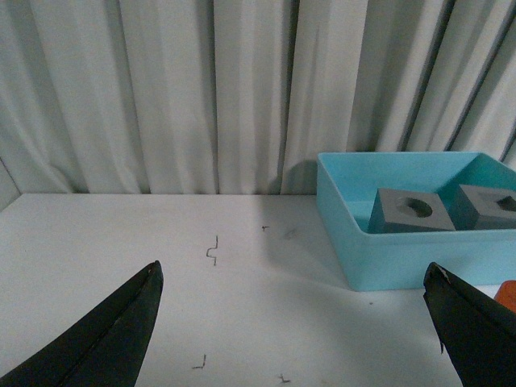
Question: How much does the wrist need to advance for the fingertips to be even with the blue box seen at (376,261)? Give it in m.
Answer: 0.227

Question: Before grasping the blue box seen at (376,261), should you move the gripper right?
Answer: yep

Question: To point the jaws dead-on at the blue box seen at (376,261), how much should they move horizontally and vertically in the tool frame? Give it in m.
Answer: right: 0.139 and down: 0.197

